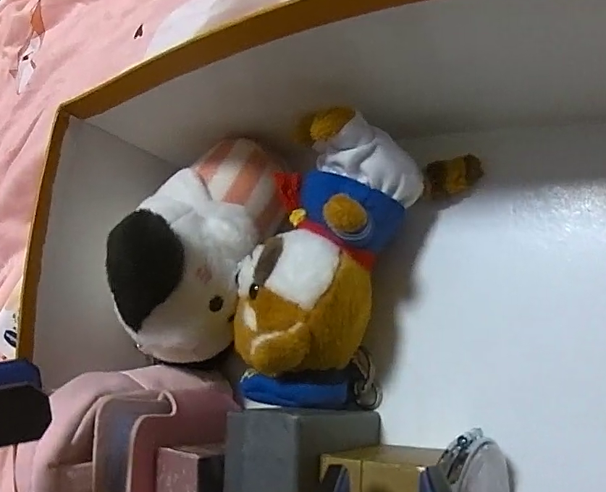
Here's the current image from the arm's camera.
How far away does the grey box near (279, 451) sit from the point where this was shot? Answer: 18.2 cm
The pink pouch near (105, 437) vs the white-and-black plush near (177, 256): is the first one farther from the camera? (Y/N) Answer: N
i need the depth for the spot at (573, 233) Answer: 20.9 cm
